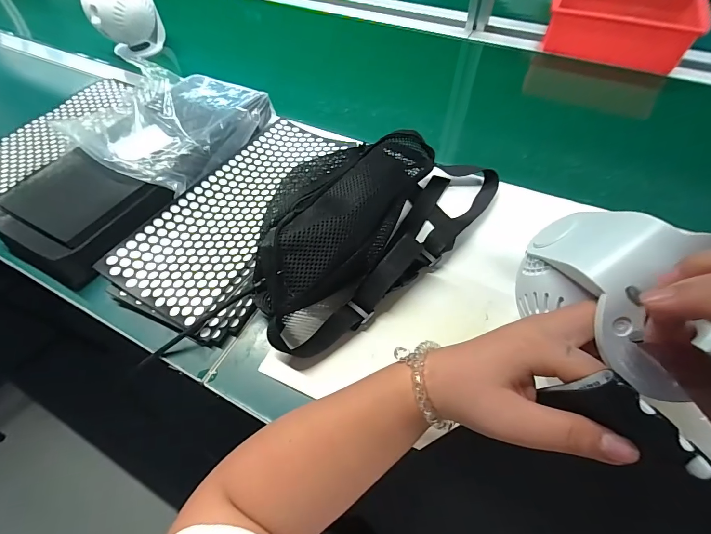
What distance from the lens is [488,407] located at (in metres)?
0.19

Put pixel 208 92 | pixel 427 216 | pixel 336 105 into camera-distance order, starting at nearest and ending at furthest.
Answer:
pixel 427 216 → pixel 208 92 → pixel 336 105

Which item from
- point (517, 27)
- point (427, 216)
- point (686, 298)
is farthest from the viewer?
point (517, 27)

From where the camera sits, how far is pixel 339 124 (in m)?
1.02

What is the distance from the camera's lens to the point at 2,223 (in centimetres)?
39.8

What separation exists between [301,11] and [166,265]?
34.36 inches

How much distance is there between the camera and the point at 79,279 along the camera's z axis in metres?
0.39

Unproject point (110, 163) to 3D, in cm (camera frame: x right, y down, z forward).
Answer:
(-29.2, -12.3, 42.2)

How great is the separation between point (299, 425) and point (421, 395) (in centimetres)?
9.0

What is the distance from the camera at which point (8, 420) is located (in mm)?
1018

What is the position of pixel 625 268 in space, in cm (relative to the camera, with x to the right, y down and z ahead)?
(14.6, 0.1, 19.2)

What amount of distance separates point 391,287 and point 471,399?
0.17 m

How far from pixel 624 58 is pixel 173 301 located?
85.3cm

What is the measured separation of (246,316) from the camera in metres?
0.36

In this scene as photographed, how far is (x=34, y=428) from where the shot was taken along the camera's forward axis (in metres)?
1.03

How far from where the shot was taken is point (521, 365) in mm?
192

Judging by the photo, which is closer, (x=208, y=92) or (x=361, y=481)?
(x=361, y=481)

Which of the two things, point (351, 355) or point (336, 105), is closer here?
point (351, 355)

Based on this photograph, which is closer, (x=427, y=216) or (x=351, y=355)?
(x=351, y=355)

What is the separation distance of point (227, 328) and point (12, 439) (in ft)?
3.78

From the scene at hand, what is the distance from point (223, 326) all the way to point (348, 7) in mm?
940

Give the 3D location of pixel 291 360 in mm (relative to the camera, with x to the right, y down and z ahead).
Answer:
(-61, 89, 336)

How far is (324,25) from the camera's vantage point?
939mm
